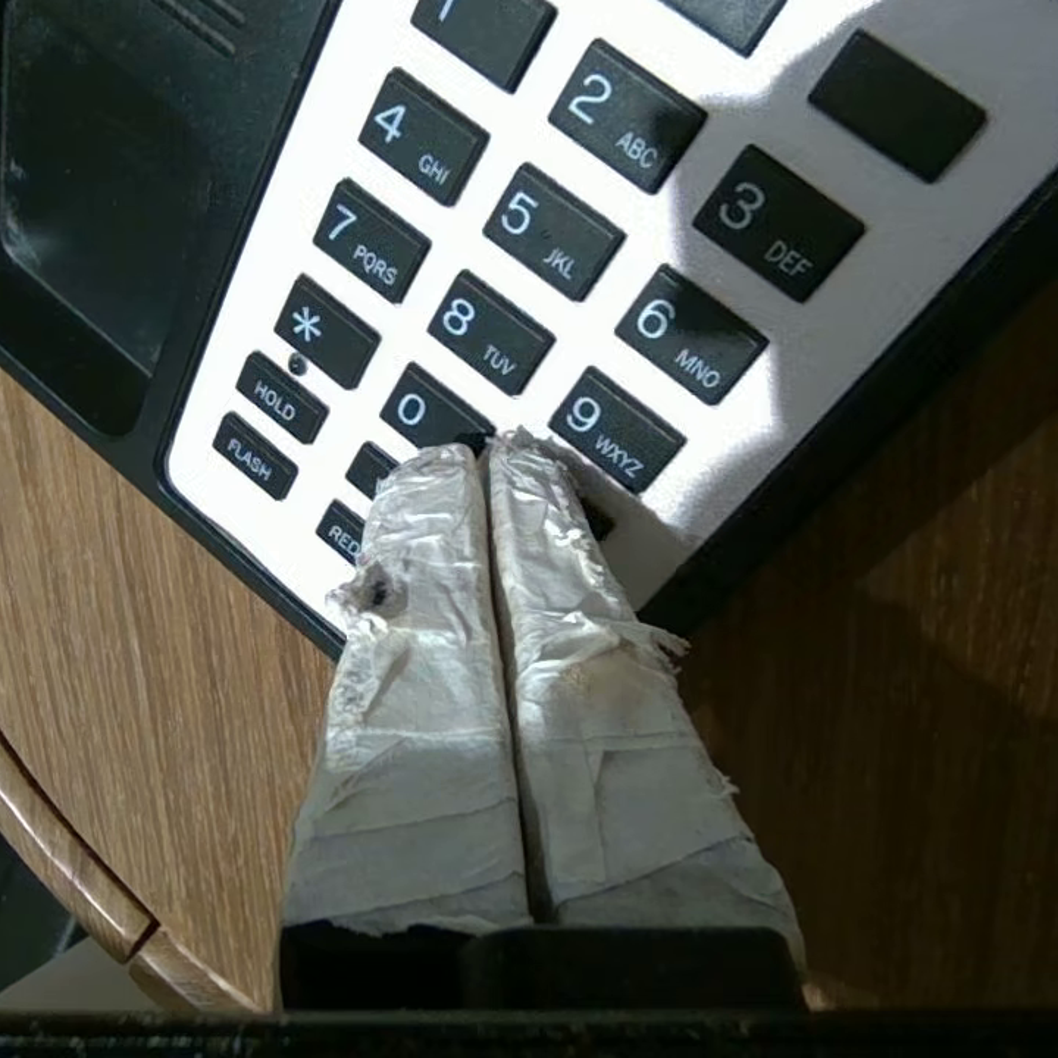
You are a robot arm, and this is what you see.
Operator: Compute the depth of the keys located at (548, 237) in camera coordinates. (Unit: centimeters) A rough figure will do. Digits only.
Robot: 11
